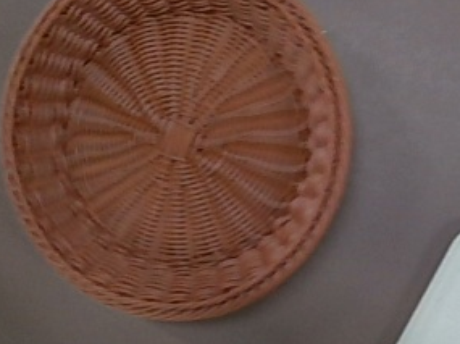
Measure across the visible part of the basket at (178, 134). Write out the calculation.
Actual size ≈ 28.7 cm
Opposite edges: (5, 163), (345, 106)
Size in pixels = sqrt((345 - 5)^2 + (163 - 106)^2) = 345 px
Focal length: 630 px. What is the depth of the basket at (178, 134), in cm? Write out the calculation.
Distance = focal length * actual size / size in pixels = 630 * 28.7 / 345 = 52.4 cm
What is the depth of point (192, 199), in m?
0.538
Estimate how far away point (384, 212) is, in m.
0.526
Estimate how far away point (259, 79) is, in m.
0.518
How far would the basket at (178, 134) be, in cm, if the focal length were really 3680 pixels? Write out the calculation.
Distance = focal length * actual size / size in pixels = 3680 * 28.7 / 345 = 306.1 cm
